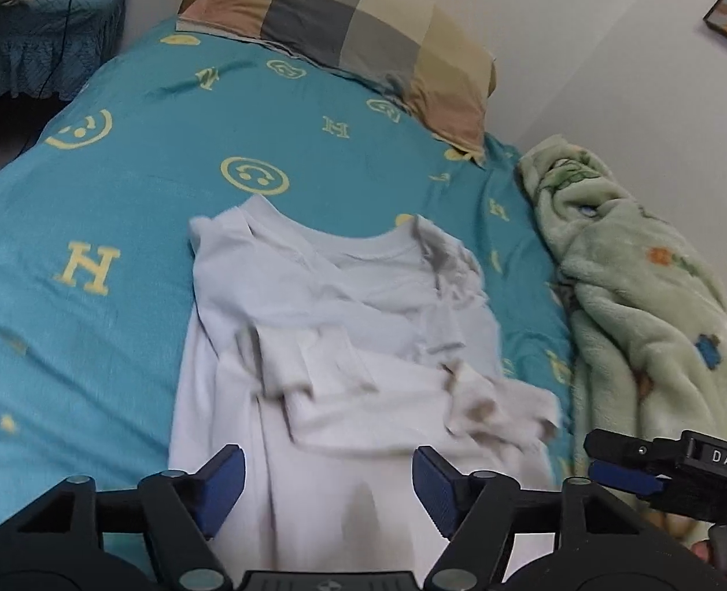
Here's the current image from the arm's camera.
Identify whichever of the teal bed sheet at (83,319) and the pale green fleece blanket at (644,307) lies farther from the camera. Reply in plain English.
=> Of the teal bed sheet at (83,319) and the pale green fleece blanket at (644,307), the more remote from the camera is the pale green fleece blanket.
From the pale green fleece blanket at (644,307), how far is pixel (290,94)? Reply in plain English.
=> From the pale green fleece blanket at (644,307) to pixel (290,94) it is 59.3cm.
Estimate the camera's range to the checked pillow at (343,35). Reply in plain English.
=> The camera is separated from the checked pillow at (343,35) by 78.2cm.
Where along the depth axis is pixel (290,94), counting from the camera? Reply in plain English.
=> The z-distance from the camera to pixel (290,94) is 61.1cm.
What's the camera depth reading for pixel (589,542)? Reply in plain English.
=> The depth of pixel (589,542) is 6.2cm.
Of the two, pixel (240,168) and pixel (550,342), which is closest to the camera? Reply in plain English.
=> Of pixel (240,168) and pixel (550,342), the lower depth value goes to pixel (240,168).
